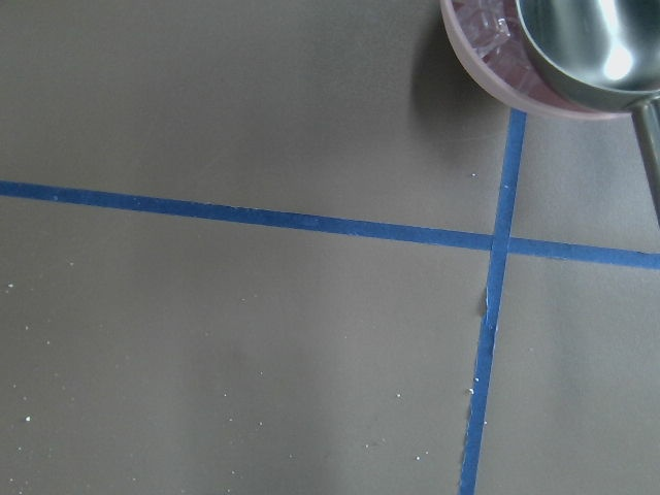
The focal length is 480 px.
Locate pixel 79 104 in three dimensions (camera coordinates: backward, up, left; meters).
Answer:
(-0.307, 0.091, 0.162)

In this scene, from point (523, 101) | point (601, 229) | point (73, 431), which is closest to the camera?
point (523, 101)

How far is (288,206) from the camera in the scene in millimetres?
304

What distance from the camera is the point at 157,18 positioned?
30.2 centimetres

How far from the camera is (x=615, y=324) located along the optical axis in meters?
0.299

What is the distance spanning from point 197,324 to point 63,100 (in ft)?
0.553

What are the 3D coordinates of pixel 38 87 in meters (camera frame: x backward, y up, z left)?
(-0.308, 0.103, 0.189)

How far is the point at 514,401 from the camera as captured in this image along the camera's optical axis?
0.997 feet

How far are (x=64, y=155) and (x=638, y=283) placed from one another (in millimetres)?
374

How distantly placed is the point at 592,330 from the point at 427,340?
103 millimetres

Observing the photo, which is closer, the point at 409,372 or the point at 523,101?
the point at 523,101

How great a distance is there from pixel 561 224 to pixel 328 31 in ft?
0.619

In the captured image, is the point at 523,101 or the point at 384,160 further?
the point at 384,160

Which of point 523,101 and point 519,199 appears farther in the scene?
point 519,199

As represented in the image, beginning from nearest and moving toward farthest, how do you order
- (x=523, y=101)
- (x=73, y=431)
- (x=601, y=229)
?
1. (x=523, y=101)
2. (x=601, y=229)
3. (x=73, y=431)

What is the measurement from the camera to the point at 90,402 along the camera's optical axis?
0.316 metres

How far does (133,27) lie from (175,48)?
0.101ft

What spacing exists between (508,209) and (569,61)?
0.106 meters

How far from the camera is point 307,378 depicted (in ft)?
1.014

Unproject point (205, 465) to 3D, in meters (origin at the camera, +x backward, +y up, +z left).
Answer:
(-0.315, -0.145, 0.083)

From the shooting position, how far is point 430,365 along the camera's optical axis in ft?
1.000

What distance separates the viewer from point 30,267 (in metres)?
0.314

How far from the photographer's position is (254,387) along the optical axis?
0.311 metres
